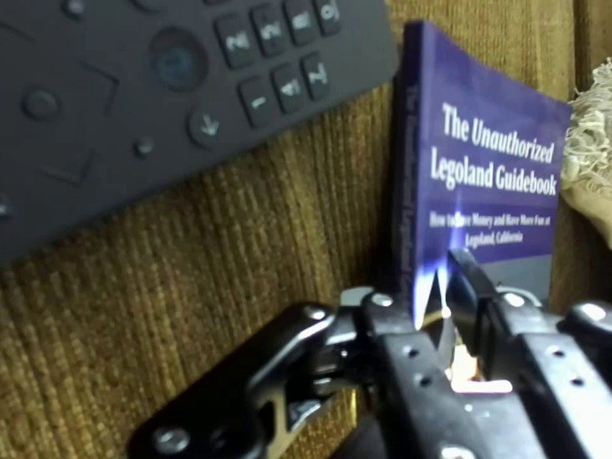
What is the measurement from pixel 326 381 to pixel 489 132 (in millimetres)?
124

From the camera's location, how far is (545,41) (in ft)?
0.895

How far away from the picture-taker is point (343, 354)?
119 mm

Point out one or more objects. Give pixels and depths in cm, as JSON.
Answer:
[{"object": "black remote", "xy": [115, 115], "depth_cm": 8.9}]

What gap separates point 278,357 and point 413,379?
0.030 m

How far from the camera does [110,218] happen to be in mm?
109

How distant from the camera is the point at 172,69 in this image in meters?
0.095

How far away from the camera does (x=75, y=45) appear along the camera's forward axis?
0.274ft

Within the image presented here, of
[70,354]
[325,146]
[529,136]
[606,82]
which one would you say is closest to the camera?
[70,354]

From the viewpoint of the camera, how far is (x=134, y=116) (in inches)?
3.58

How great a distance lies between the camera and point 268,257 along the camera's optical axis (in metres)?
0.135

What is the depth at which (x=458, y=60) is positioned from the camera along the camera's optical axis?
16.3cm

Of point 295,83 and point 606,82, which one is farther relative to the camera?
point 606,82

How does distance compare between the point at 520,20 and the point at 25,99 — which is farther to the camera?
the point at 520,20

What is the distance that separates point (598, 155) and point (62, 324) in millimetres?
305

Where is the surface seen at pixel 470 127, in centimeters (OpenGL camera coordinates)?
(6.2, 3.8, -17.3)

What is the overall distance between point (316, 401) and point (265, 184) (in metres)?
0.060

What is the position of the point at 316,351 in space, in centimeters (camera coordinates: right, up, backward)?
(0.3, -2.9, -11.3)
